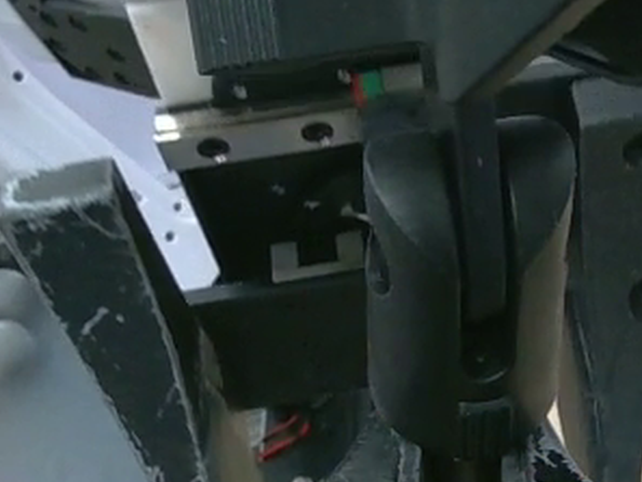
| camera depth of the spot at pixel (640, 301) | 7.1 inches |
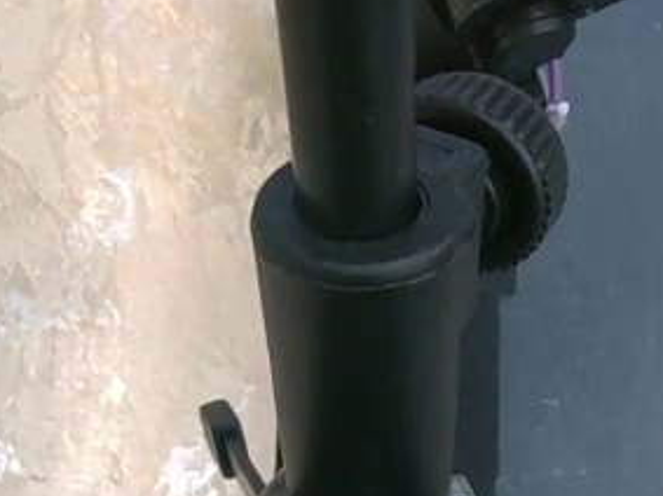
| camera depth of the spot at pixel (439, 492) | 4.3 inches |
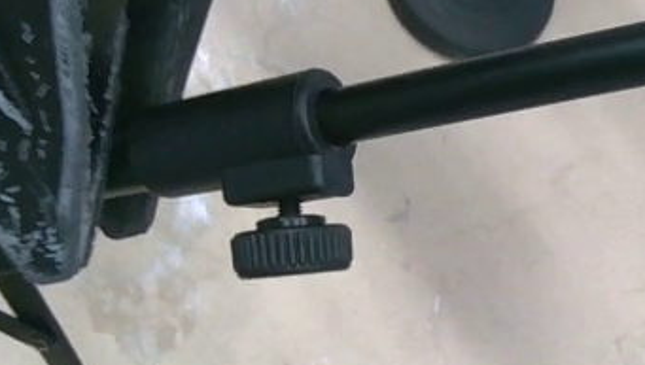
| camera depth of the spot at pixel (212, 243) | 17.7 inches |
